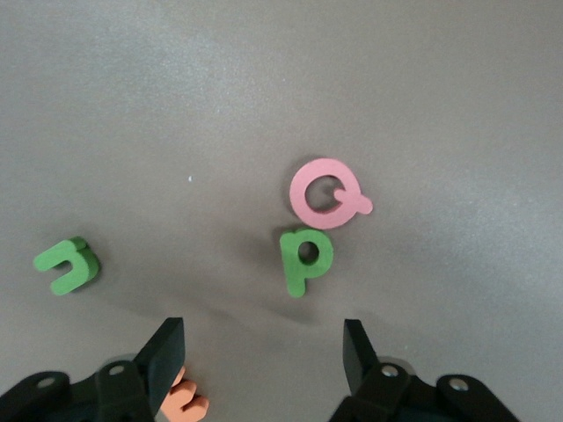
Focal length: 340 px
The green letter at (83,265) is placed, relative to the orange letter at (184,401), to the left in this shot.
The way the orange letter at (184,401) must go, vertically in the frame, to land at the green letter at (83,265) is up.
